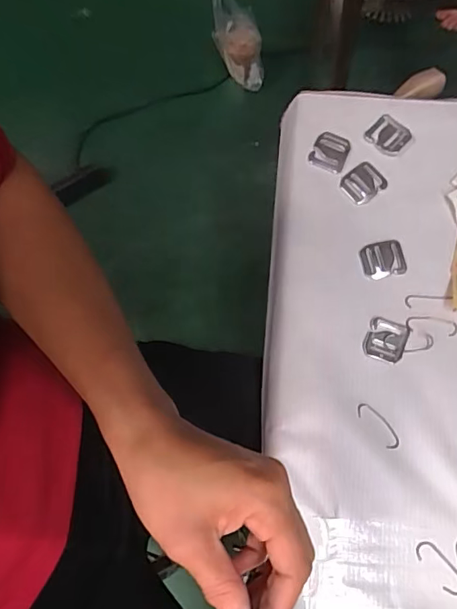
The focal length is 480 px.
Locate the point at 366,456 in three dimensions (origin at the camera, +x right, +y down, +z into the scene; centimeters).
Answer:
(10.4, 11.5, 33.3)

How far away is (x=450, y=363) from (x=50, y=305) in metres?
0.29

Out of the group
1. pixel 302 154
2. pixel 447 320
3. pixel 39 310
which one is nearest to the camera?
pixel 39 310

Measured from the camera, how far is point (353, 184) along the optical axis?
0.41 metres

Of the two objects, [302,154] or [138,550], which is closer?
[138,550]

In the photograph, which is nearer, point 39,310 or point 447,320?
point 39,310

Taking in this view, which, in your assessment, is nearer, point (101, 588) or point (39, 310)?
point (39, 310)

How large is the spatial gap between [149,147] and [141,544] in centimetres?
115.8

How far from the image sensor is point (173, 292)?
4.087 feet

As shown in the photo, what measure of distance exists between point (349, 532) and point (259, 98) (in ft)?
4.70

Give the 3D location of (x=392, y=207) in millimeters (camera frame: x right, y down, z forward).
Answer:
(140, -75, 407)

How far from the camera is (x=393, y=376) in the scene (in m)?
0.35

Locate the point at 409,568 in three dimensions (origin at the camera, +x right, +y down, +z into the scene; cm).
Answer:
(13.0, 19.0, 30.5)

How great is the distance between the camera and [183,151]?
4.503 feet

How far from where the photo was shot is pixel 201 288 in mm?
1241

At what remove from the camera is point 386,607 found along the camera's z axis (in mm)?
298

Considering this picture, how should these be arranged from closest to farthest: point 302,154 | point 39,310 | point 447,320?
point 39,310
point 447,320
point 302,154

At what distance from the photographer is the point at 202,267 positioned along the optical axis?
1.26 meters

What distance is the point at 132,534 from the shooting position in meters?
0.39

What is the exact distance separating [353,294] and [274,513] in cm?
21.7

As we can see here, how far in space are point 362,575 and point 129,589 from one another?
7.91 inches

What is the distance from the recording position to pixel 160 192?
133.1 cm

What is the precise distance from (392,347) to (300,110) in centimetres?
22.1
